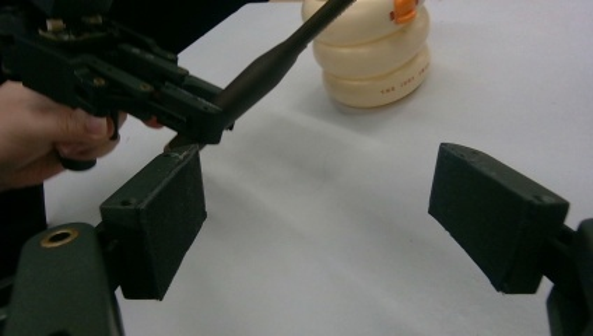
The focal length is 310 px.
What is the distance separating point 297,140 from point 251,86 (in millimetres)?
128

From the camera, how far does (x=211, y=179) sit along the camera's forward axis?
0.298 m

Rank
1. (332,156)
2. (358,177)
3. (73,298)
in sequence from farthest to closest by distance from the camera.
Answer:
(332,156) > (358,177) > (73,298)

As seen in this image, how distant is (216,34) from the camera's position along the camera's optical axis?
1.872ft

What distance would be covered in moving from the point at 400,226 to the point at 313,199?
69 millimetres

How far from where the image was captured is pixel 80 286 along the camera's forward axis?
0.054 m

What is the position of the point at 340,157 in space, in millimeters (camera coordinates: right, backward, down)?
(38, -260, -9)

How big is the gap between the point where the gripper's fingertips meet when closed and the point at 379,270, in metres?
0.102

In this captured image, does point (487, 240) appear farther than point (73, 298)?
Yes

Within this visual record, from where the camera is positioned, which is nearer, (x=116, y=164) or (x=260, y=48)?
(x=116, y=164)

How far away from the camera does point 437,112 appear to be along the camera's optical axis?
0.256 m

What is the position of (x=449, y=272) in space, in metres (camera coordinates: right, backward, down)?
(0.087, -0.172, 0.059)

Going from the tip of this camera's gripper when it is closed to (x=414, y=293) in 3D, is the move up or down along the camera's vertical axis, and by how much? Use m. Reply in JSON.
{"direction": "down", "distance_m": 0.064}

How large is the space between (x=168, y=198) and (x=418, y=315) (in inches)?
5.86

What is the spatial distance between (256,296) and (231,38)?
0.458m

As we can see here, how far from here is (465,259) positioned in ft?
0.569

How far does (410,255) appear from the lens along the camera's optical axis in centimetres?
18.6

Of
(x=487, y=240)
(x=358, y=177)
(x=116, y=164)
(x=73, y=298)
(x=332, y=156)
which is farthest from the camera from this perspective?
(x=116, y=164)

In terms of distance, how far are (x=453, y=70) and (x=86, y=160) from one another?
1.077ft

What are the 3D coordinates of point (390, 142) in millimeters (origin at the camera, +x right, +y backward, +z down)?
(79, -252, -21)

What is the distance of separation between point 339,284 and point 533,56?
0.256 m

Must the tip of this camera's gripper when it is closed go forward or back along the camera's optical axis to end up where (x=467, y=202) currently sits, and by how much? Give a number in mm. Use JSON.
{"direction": "back", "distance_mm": 27}

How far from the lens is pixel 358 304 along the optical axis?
177 mm

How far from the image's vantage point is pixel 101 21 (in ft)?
0.658

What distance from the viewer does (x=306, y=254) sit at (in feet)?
0.688

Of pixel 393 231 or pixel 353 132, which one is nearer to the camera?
pixel 393 231

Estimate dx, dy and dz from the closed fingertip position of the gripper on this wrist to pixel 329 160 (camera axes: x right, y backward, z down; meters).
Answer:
(0.020, -0.149, -0.013)
